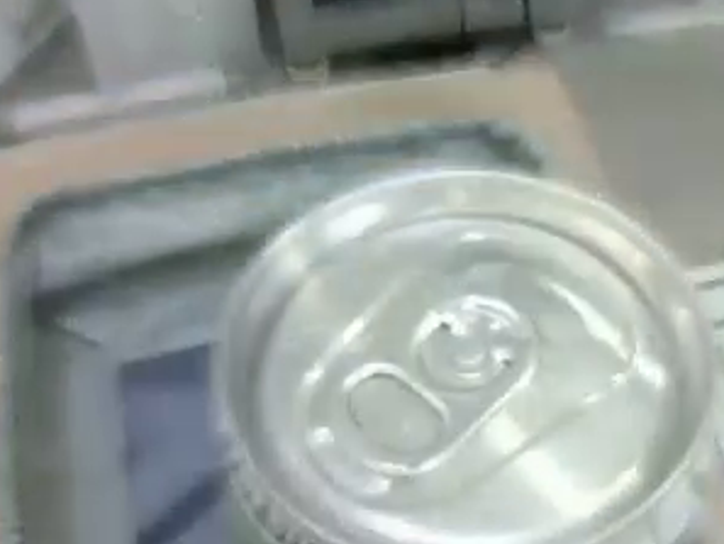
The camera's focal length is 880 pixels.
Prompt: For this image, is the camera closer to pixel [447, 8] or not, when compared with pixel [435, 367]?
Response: Nope

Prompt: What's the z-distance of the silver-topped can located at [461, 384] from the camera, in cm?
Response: 10.1 cm

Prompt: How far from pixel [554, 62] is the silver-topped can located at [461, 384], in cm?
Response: 158.4 cm

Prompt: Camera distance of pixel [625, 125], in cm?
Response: 150.6 cm

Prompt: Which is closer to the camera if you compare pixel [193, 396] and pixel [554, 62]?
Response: Pixel [193, 396]

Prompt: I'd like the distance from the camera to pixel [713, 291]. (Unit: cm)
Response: 56.3 cm

